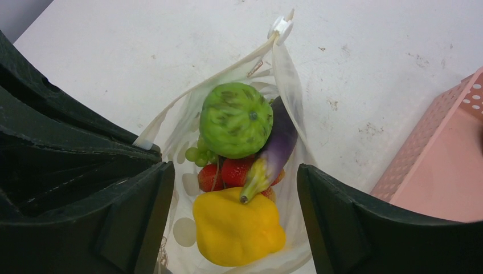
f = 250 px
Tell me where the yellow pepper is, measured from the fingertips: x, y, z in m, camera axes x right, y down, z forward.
(0.004, 0.061, 0.052)
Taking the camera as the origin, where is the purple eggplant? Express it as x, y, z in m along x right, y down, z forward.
(0.036, 0.015, 0.245)
